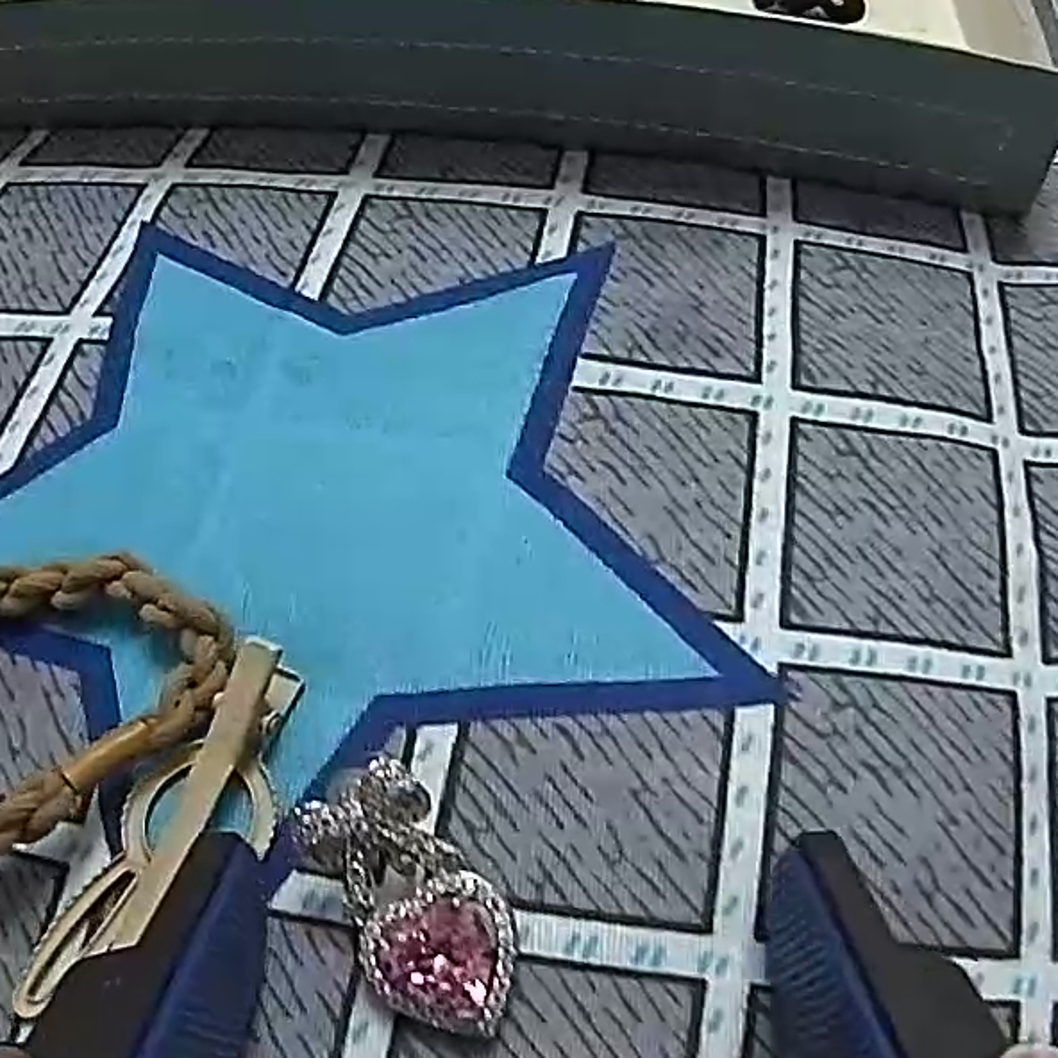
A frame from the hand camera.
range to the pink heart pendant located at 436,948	4.6 inches.
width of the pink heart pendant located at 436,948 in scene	0.7 inches.
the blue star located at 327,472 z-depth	6.3 inches.
